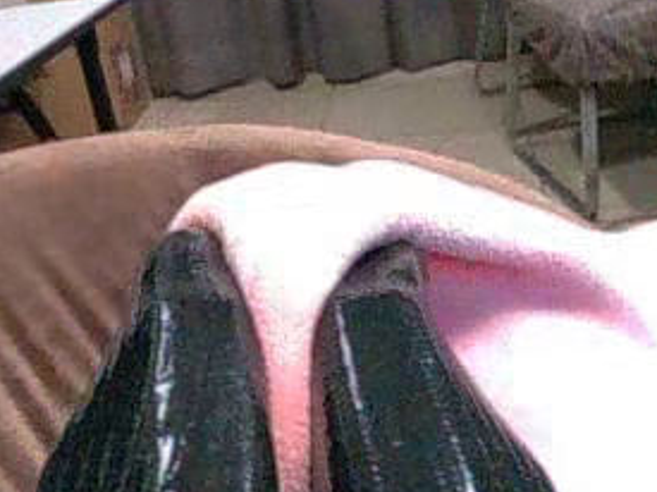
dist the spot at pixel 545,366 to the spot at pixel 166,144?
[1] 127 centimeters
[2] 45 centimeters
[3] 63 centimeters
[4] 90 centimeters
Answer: [3]
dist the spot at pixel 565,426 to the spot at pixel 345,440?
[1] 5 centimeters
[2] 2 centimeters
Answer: [1]
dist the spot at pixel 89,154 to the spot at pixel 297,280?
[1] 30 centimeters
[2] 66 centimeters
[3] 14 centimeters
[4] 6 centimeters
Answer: [2]
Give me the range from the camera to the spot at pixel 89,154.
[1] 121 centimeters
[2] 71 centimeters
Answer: [2]
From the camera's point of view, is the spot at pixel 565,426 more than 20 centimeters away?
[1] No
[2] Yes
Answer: [1]
